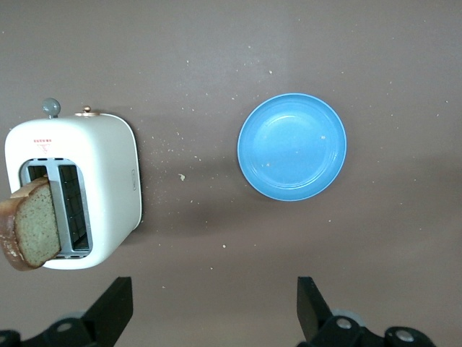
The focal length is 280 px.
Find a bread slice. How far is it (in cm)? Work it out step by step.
Position in the image: (29, 236)
Edges: (20, 189), (34, 268)
Span in the image = √((34 - 20)² + (268 - 189)²) = 80 px
Real span ≈ 10.2 cm
Depth = focal length · real span / span in the image = 280 · 10.2 / 80 = 35.7 cm
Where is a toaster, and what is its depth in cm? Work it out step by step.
Position in the image: (85, 152)
Edges: (67, 116), (83, 267)
Span in the image = √((83 - 67)² + (267 - 116)²) = 152 px
Real span ≈ 21.8 cm
Depth = focal length · real span / span in the image = 280 · 21.8 / 152 = 40.2 cm
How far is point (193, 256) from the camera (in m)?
0.586
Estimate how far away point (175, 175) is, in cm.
54.4
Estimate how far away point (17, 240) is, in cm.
32.6
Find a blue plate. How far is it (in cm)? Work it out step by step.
Position in the image: (292, 137)
Edges: (237, 147), (346, 147)
Span in the image = 346 - 237 = 109 px
Real span ≈ 19.8 cm
Depth = focal length · real span / span in the image = 280 · 19.8 / 109 = 50.9 cm
